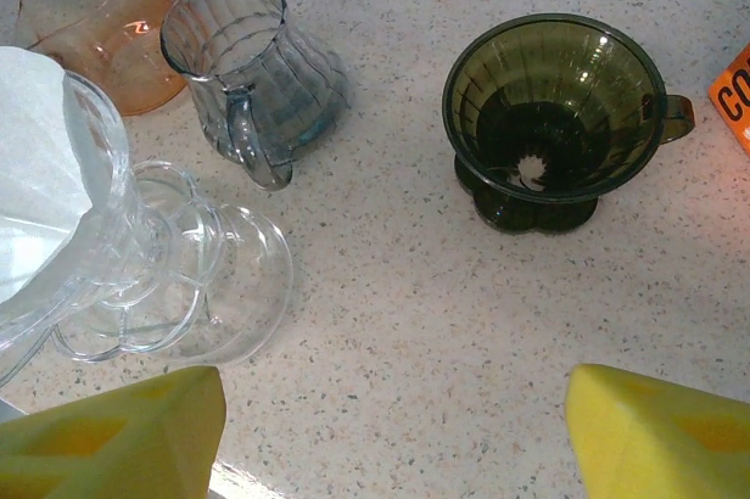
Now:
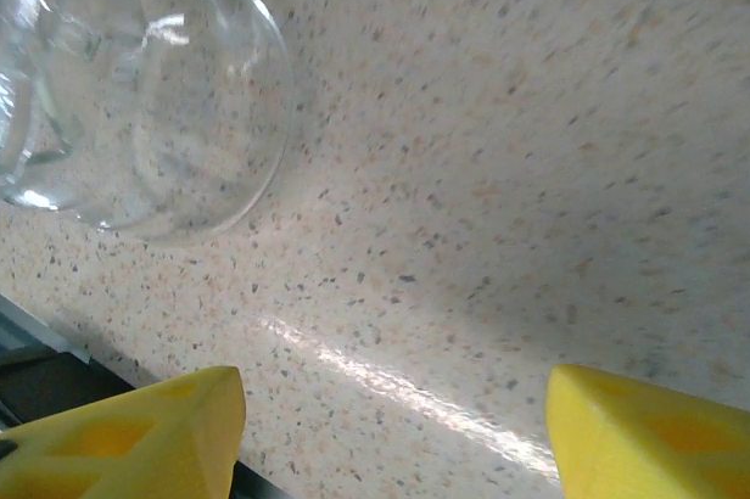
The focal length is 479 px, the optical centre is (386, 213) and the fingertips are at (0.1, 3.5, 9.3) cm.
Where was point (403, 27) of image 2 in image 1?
[358, 249]
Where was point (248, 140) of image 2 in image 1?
[257, 306]
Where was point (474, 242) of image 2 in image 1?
[392, 375]
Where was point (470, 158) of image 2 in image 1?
[392, 327]
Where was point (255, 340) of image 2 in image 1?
[245, 440]
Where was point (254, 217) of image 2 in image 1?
[254, 355]
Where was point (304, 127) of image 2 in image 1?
[294, 300]
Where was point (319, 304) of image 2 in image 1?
[294, 414]
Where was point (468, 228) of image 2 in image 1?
[389, 367]
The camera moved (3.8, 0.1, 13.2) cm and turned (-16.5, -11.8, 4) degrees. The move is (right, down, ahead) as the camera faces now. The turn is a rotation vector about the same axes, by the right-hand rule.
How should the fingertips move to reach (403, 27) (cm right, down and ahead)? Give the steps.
Match in image 1: (358, 249)
Lens distortion: small
With the camera's turn undone = (358, 249) rotated by (16.5, 11.8, -4) degrees = (456, 107)
Parallax in y = 107 - 27 = 80 px
Pixels from centre = 107 - 213 = -106 px
Depth = (focal length * move down - pixels from centre * move ahead) / parallax = (479 * 0.1 - (-106) * 13.2) / 80 = (47.9 - (-1399.2)) / 80 = 1447.1 / 80 = 18.1 cm
Right of the camera = (x - centre x) * depth / focal length = (403 - 386) * 18.1 / 479 = 0.6 cm
Down from the camera = (y - centre y) * depth / focal length = (27 - 213) * 18.1 / 479 = -7.0 cm
From the fingertips = (right, down, depth) - fingertips = (0.6, -7.0, 18.1) - (0.1, 3.5, 9.3) = (0.5, -10.5, 8.8) cm
Would the fingertips close on that exact spot? no
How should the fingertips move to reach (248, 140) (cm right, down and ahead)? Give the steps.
Match in image 1: (257, 306)
Lens distortion: small
With the camera's turn undone = (257, 306) rotated by (16.5, 11.8, -4) degrees = (362, 171)
Parallax in x = 362 - 248 = 114 px
Pixels from centre = 362 - 386 = -24 px
Depth = (focal length * move right - pixels from centre * move ahead) / parallax = (479 * 3.8 - (-24) * 13.2) / 114 = (1820.2 - (-316.8)) / 114 = 2137 / 114 = 18.7 cm
Right of the camera = (x - centre x) * depth / focal length = (248 - 386) * 18.7 / 479 = -5.4 cm
Down from the camera = (y - centre y) * depth / focal length = (140 - 213) * 18.7 / 479 = -2.8 cm
From the fingertips = (right, down, depth) - fingertips = (-5.4, -2.8, 18.7) - (0.1, 3.5, 9.3) = (-5.5, -6.3, 9.4) cm
Would the fingertips close on that exact spot? no
